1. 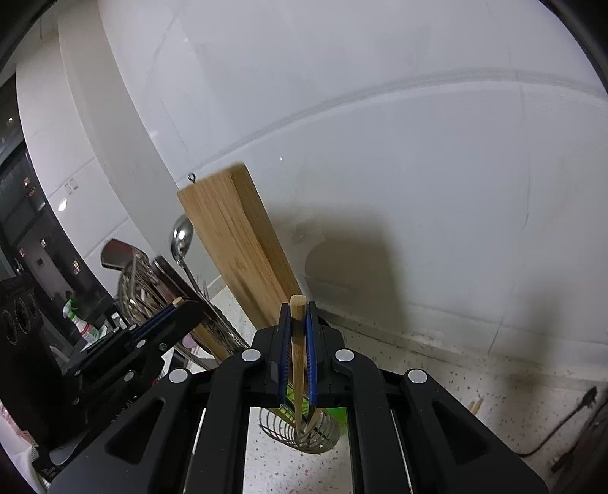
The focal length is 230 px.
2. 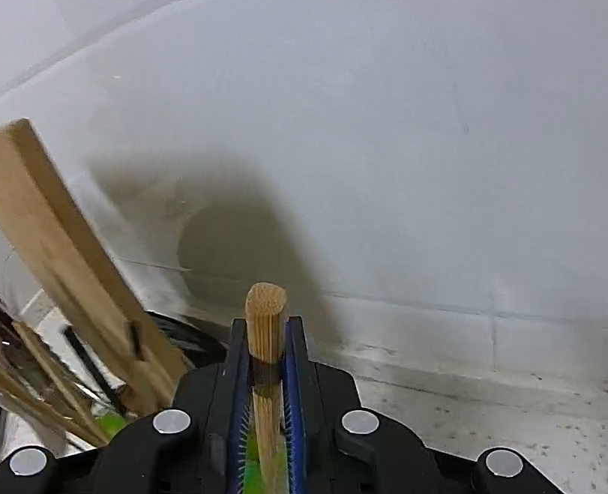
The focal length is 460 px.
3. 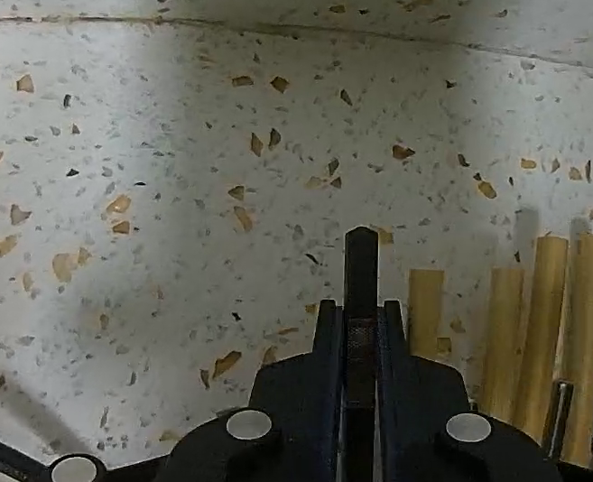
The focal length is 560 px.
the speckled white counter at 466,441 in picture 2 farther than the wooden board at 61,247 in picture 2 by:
12.9 cm
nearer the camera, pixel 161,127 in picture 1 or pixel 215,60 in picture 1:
Pixel 215,60 in picture 1
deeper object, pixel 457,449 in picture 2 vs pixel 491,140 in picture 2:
Pixel 457,449 in picture 2
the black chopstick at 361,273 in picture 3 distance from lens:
11.9 cm
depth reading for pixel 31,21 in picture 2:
35.0 cm
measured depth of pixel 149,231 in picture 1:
68.1 cm
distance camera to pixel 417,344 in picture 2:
44.3 cm
